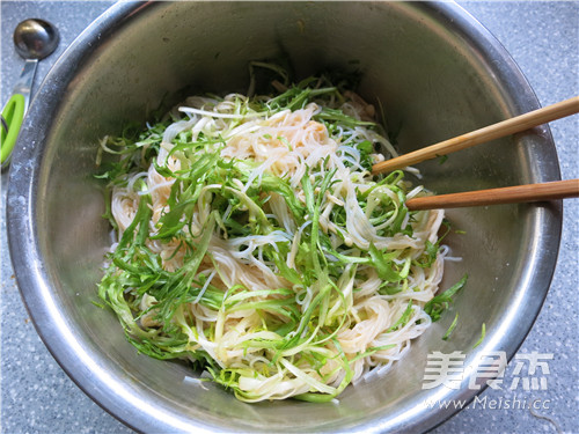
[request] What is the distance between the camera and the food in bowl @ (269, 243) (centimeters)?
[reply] 33 centimeters
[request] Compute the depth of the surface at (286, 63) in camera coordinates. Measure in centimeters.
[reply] 38 centimeters
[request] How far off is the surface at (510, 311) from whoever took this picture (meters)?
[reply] 0.29 meters
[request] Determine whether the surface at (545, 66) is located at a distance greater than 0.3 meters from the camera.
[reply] yes
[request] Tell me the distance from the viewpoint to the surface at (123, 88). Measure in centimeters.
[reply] 34 centimeters
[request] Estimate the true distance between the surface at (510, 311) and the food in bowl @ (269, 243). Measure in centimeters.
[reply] 11 centimeters
